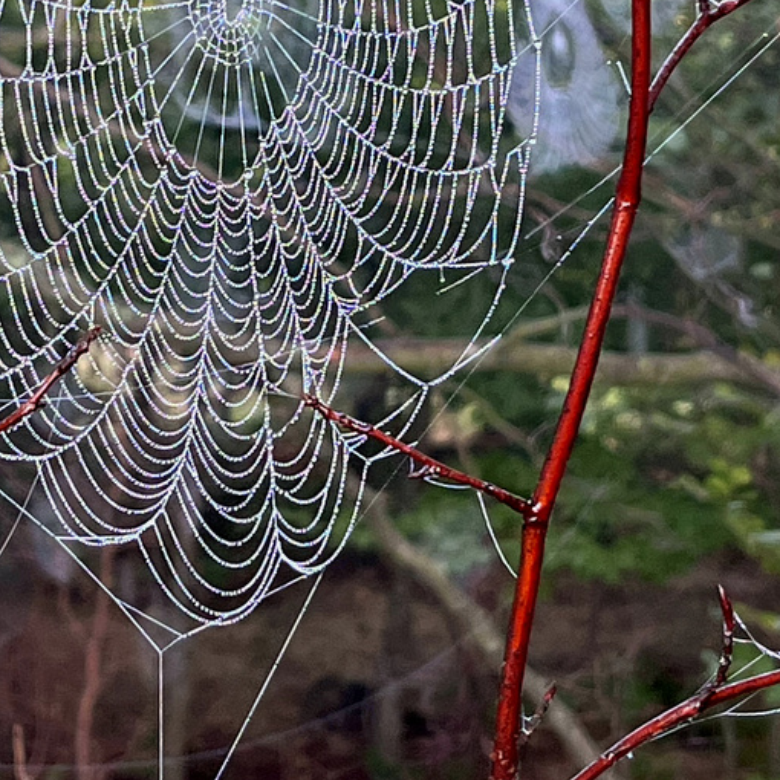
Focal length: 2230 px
### What does the red branch at x=419, y=458 measure lengthwise?
5.7 cm

